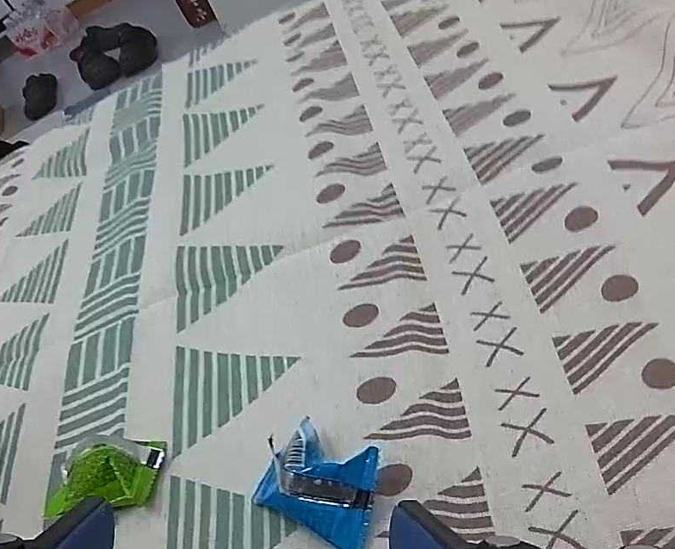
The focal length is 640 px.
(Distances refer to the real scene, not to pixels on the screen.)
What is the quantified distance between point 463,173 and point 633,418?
0.559 feet

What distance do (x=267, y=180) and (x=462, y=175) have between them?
130 mm

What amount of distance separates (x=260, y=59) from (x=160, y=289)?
251 mm

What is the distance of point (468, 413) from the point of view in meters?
0.26

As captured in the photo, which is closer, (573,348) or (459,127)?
(573,348)

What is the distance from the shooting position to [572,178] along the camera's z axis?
0.31 metres

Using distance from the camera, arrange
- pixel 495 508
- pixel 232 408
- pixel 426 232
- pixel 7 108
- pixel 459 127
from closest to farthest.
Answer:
pixel 495 508 → pixel 232 408 → pixel 426 232 → pixel 459 127 → pixel 7 108

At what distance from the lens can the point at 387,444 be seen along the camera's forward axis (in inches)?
10.25

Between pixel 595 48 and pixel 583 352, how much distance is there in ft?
0.72

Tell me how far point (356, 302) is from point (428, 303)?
38 mm

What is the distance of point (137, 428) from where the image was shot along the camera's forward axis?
31.1cm

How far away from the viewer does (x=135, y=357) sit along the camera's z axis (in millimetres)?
348

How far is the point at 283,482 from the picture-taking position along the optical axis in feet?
0.77

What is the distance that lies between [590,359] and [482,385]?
0.155 ft

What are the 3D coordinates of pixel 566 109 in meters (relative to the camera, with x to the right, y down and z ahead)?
(0.134, -0.096, 0.348)

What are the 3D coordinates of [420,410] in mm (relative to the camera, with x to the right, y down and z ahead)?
(36, 56, 266)

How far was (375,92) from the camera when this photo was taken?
432mm

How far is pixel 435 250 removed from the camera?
1.061ft

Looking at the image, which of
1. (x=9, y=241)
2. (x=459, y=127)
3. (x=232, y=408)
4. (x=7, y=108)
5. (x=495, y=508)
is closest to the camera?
(x=495, y=508)

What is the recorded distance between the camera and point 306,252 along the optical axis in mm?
355

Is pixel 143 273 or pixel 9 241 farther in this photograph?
pixel 9 241

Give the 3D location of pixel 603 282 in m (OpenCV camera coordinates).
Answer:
(0.119, 0.001, 0.270)

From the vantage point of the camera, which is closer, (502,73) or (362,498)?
(362,498)
